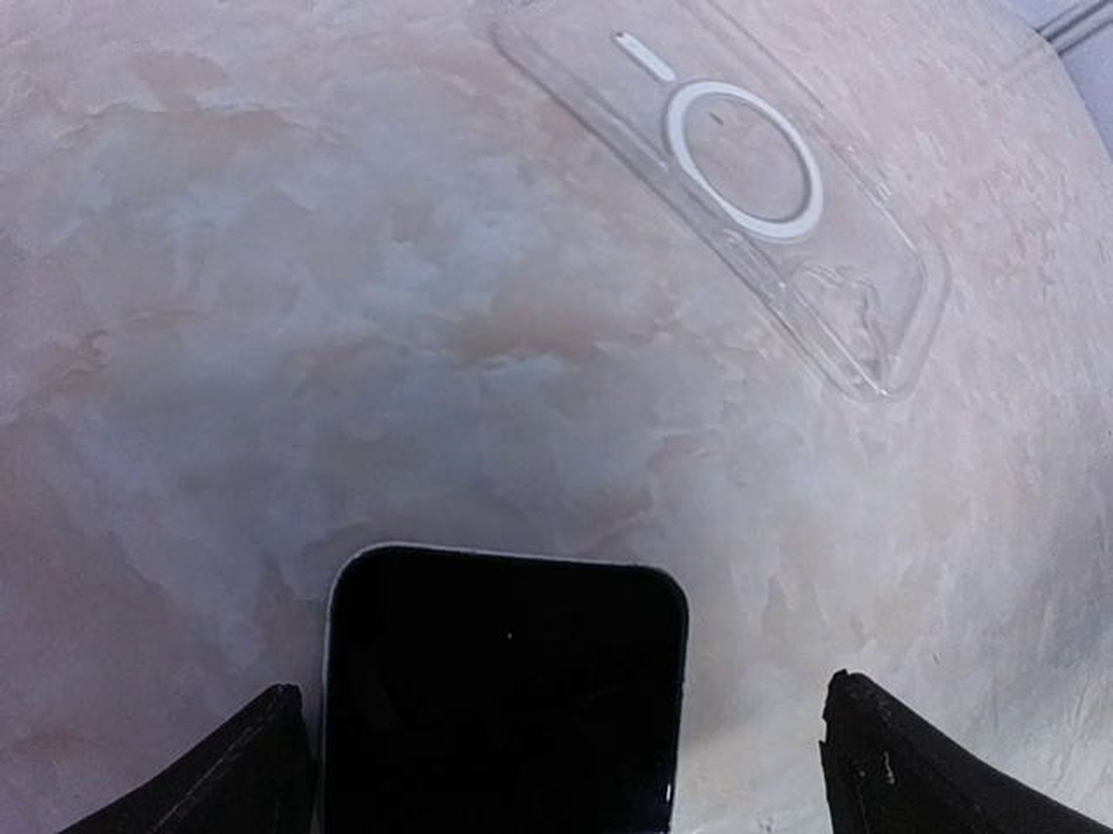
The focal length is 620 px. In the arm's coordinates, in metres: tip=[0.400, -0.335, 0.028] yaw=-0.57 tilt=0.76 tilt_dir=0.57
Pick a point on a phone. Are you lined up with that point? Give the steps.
Phone: at (505, 690)
Spot straight below the gripper: (539, 704)
Gap right in the image ≈ -0.007 m
Gap up in the image ≈ 0.004 m
Image right, in the arm's axes = (cos(yaw), sin(yaw)) = (cos(-0.57), sin(-0.57)) = (0.842, -0.540)
Image up, in the arm's axes = (-sin(yaw), cos(yaw)) = (0.540, 0.842)
Move = gap right · image right + gap up · image up = -0.007 · (0.842, -0.540) + 0.004 · (0.540, 0.842) = (-0.004, 0.007) m
Target = tip + move = (0.400, -0.335) + (-0.004, 0.007) = (0.396, -0.328) m
Length of the move = √((-0.004)² + 0.007²) = 0.008 m
Lined up (within 0.02 m)? 0.008 < 0.02, so yes
